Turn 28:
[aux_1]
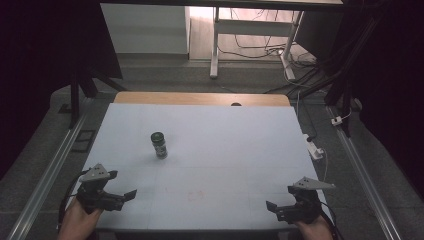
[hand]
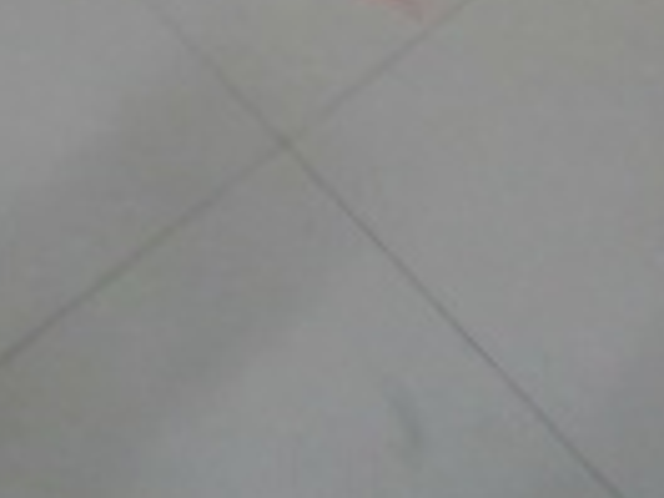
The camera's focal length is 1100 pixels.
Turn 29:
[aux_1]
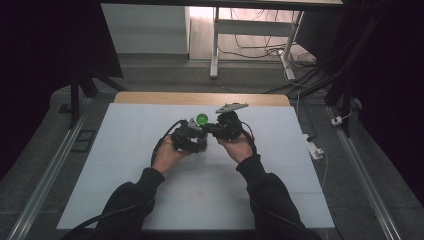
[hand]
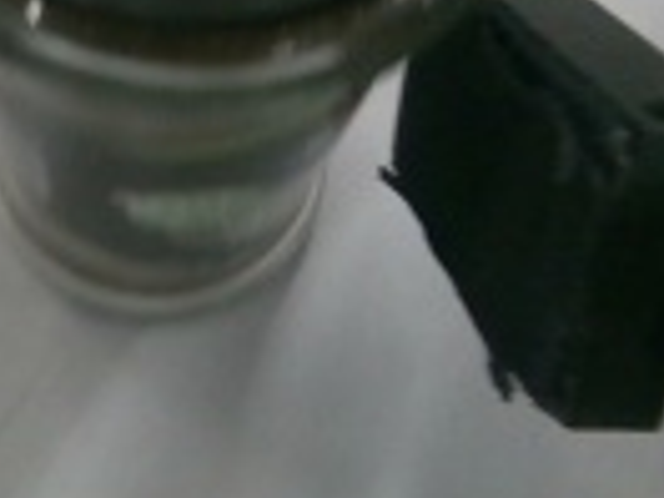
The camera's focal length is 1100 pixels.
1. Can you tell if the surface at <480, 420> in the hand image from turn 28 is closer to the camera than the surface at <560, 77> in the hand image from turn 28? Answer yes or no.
Yes
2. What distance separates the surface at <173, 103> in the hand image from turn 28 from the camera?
The scene depth at the surface at <173, 103> in the hand image from turn 28 is 18.9 cm.
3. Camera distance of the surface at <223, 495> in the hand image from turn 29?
The distance between the lens and the surface at <223, 495> in the hand image from turn 29 is 13.1 cm.
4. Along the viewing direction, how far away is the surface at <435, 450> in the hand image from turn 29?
The distance from the camera to the surface at <435, 450> in the hand image from turn 29 is 13.7 cm.
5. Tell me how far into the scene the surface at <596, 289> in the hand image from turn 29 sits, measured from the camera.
The camera's distance to the surface at <596, 289> in the hand image from turn 29 comes out to 7.7 cm.
